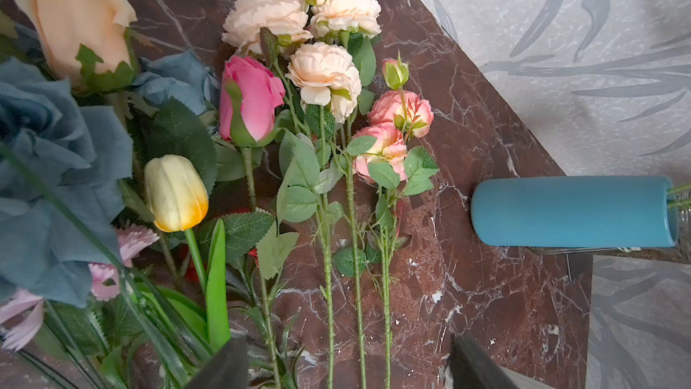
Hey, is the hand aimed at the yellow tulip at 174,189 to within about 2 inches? No
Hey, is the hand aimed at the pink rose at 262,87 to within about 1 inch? No
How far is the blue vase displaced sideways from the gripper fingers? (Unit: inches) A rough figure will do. Right 10 inches
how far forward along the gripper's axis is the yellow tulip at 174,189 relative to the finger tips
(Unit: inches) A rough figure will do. Roughly 4 inches
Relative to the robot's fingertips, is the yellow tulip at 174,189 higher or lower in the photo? Higher
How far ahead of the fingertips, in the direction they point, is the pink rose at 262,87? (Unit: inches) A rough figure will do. Roughly 6 inches
